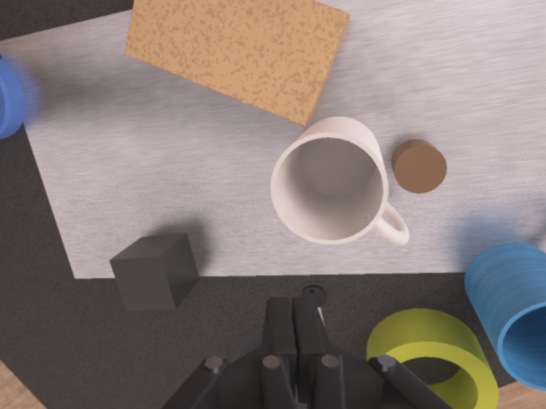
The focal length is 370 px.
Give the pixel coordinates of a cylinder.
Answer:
[418, 166]

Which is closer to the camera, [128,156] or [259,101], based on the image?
[259,101]

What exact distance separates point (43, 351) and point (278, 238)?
1.259 ft

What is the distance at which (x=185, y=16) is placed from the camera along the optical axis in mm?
290

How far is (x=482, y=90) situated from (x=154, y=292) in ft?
1.090

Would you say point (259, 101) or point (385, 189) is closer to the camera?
point (385, 189)

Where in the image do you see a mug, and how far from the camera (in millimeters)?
(335,186), 330 millimeters

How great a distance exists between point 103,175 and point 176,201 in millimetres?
85

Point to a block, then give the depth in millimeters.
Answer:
[155, 272], 341 millimeters

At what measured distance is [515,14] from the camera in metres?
0.265

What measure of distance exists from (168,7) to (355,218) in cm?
22.1

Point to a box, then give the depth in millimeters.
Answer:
(241, 42), 286 millimeters

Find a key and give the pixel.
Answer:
[317,295]

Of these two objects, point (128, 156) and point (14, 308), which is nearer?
point (128, 156)

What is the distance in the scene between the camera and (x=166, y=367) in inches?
17.93

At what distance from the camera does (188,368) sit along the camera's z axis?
0.448m

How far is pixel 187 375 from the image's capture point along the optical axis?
0.452m

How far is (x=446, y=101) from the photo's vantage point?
0.960ft

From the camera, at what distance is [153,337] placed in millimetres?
445

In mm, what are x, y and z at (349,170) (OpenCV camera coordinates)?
(68, -30, 323)

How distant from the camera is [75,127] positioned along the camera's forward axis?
375 millimetres

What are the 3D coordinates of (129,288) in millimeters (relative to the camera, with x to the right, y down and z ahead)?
(-139, 81, 355)
